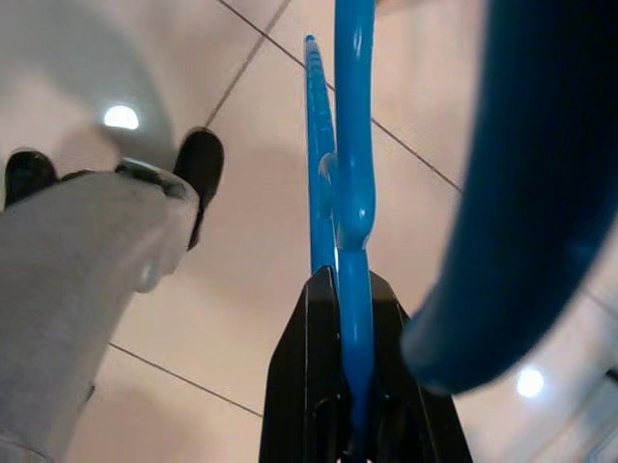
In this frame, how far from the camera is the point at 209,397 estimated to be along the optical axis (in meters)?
0.734

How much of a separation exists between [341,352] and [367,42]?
0.057 metres

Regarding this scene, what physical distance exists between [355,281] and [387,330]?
0.039 ft

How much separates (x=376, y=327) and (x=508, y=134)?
4.7cm

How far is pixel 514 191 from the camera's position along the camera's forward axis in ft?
0.207

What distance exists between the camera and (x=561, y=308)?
0.068m

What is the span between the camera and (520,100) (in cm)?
8.1

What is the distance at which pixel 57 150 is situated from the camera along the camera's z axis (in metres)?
0.577

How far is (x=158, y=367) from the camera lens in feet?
2.274

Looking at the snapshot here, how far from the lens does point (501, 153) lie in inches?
3.02

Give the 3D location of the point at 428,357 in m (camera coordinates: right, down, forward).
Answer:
(0.019, 0.020, 0.061)

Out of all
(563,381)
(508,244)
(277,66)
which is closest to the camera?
(508,244)

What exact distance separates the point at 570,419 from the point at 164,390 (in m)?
0.889

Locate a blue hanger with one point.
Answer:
(348, 164)

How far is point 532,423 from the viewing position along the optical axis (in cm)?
88.5

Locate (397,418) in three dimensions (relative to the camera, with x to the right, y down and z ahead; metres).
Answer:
(0.015, 0.032, 0.065)

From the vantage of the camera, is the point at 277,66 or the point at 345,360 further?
the point at 277,66

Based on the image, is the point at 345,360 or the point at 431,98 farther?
the point at 431,98
